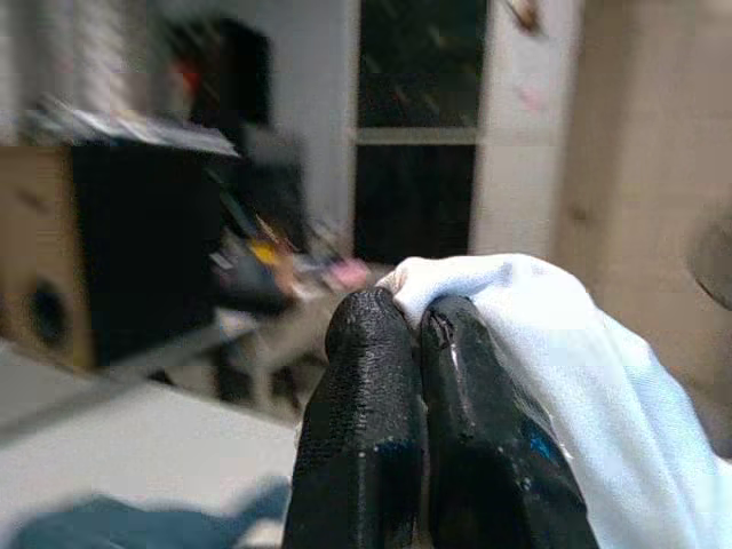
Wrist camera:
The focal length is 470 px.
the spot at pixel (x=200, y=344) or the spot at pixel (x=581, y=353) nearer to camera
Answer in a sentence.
That's the spot at pixel (x=581, y=353).
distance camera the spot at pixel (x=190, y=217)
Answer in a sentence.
It's 83.4 centimeters away.
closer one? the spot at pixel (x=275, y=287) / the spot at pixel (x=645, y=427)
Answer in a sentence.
I'd say the spot at pixel (x=645, y=427).
